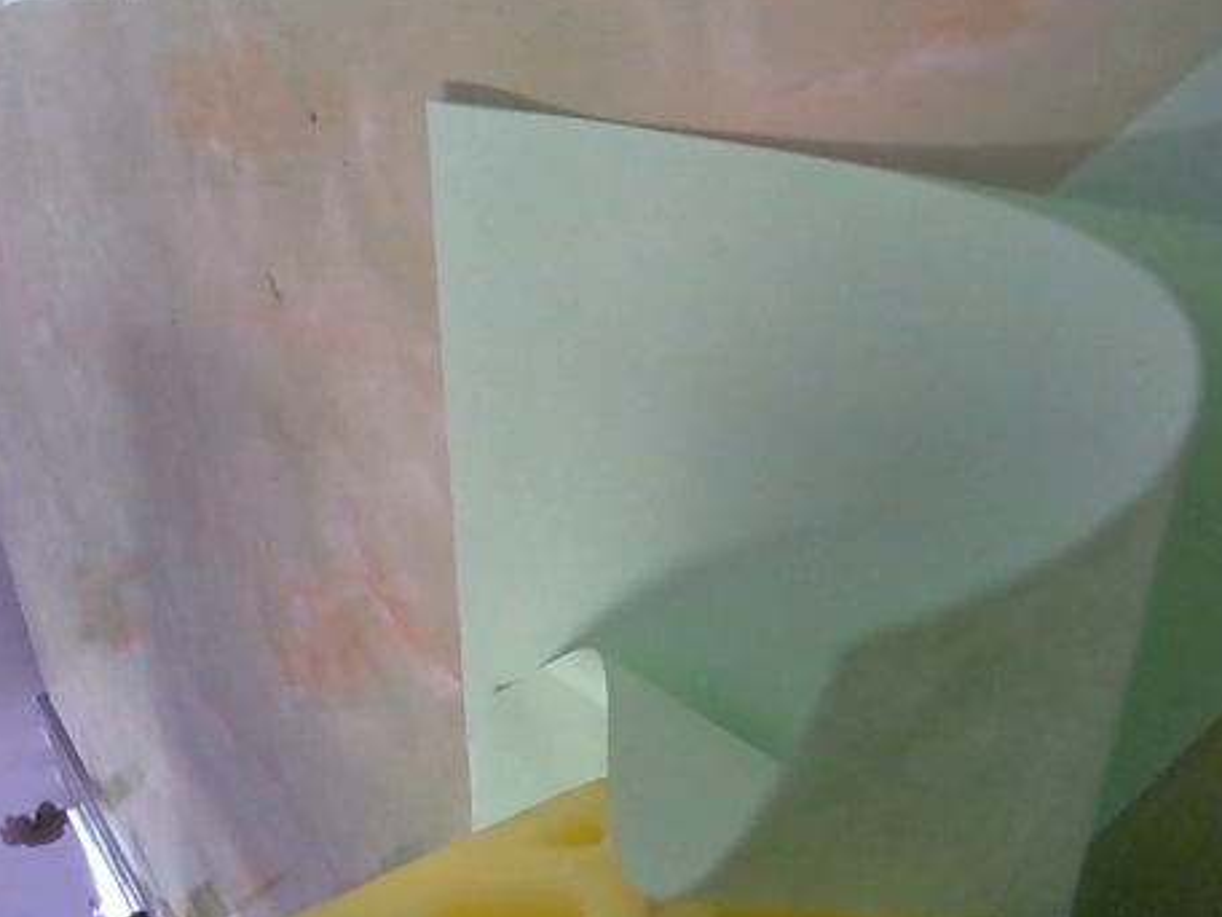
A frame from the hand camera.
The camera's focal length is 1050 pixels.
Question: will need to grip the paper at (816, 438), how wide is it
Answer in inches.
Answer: ~1.9 inches

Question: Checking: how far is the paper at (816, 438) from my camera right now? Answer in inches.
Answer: ~2.7 inches

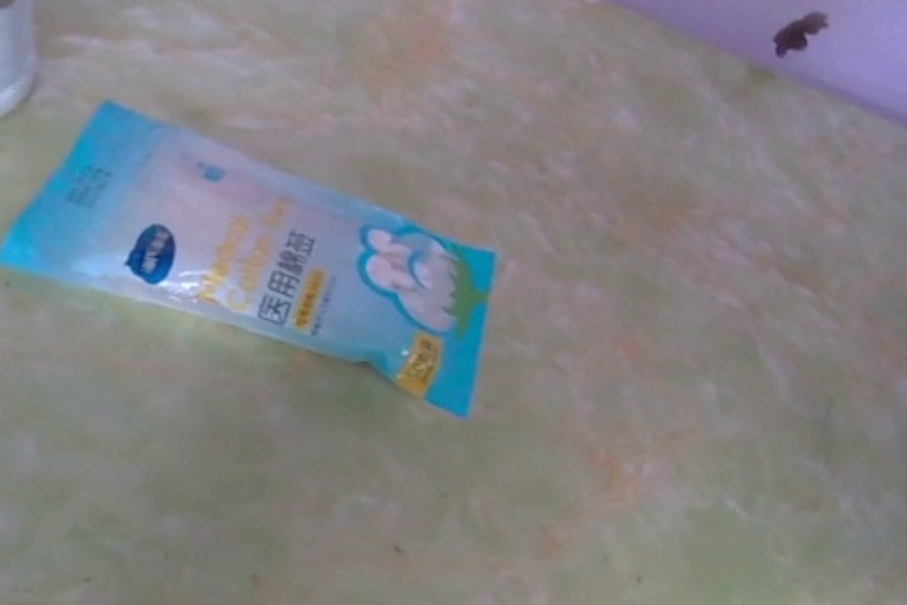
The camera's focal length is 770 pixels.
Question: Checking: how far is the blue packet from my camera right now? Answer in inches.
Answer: ~11.4 inches

